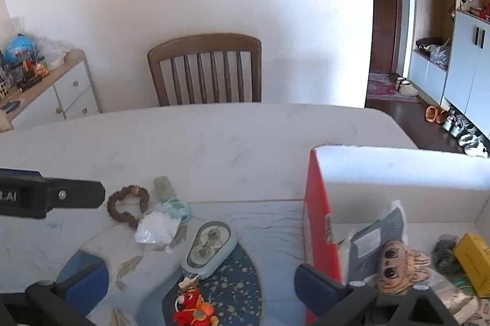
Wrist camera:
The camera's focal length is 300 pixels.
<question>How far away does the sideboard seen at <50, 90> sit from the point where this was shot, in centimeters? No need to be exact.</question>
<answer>92</answer>
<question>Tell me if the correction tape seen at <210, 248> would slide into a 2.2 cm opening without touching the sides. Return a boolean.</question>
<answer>false</answer>
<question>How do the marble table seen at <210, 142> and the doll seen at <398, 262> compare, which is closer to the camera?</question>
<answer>doll</answer>
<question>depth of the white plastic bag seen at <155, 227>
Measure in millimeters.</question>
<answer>337</answer>
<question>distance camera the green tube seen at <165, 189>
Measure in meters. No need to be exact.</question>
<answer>0.40</answer>
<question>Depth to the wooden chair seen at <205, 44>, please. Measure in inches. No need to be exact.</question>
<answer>41</answer>
